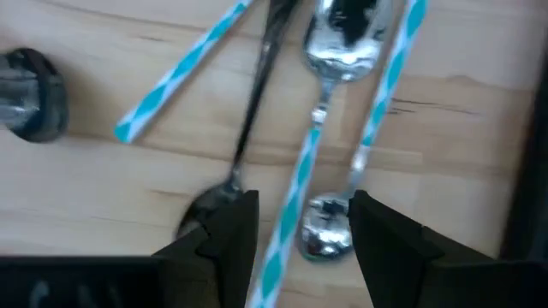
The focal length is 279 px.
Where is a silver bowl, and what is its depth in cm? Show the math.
Location: (33, 96)
Endpoints: (34, 49), (34, 142)
Span in the image = 142 - 49 = 93 px
True span ~ 4.9 cm
Depth = focal length * true span / span in the image = 279 * 4.9 / 93 = 14.7 cm
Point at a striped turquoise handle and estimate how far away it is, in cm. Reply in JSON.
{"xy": [295, 184], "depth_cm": 16.0}
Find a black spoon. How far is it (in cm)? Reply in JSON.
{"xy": [253, 103], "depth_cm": 15.8}
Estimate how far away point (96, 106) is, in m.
0.161
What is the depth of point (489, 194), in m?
0.159
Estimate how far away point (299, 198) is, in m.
0.160
